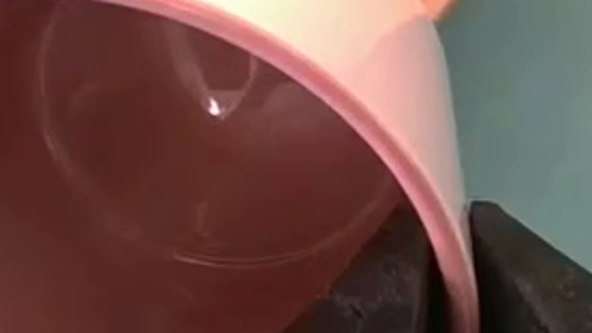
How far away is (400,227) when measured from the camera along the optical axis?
0.310ft

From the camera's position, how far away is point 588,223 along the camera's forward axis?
0.204 meters

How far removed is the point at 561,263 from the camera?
8.0cm

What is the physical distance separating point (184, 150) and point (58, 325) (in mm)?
42

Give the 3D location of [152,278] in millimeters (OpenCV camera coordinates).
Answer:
(-29, 23, 151)

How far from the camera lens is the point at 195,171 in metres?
0.155

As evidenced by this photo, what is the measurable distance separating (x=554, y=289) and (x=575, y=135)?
0.140 m

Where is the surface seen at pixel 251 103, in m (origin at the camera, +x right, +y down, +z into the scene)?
(-0.009, -0.014, 0.153)

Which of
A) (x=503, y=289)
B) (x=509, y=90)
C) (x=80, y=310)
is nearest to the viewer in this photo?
(x=503, y=289)

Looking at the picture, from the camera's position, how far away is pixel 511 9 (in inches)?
7.75

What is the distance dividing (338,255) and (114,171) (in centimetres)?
5.1

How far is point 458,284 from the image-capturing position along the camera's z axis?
0.262ft

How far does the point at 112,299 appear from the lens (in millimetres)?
145

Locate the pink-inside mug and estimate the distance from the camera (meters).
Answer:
[122, 212], 0.155 meters

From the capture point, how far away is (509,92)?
202mm

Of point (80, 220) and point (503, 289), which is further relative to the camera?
point (80, 220)
